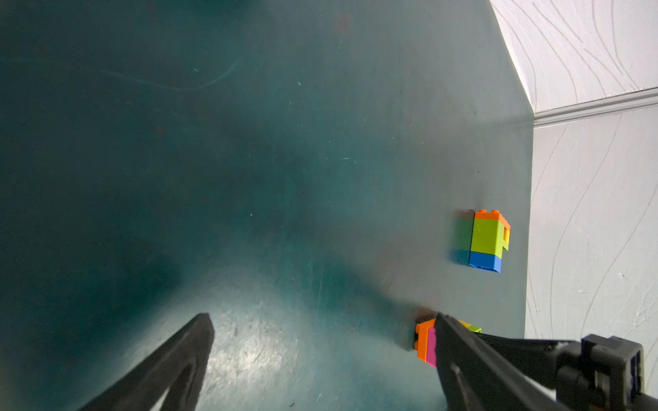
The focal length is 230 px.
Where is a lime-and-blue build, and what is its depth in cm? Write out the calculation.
Location: (490, 241)
Edge pixels: (486, 270), (494, 210)
Apparent size = √((494 - 486)² + (270 - 210)²) = 61 px
True size ≈ 8.0 cm
Distance from the camera = focal length × true size / apparent size = 230 × 8.0 / 61 = 30.2 cm
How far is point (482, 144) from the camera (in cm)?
36.9
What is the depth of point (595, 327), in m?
0.51
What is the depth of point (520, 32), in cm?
44.7
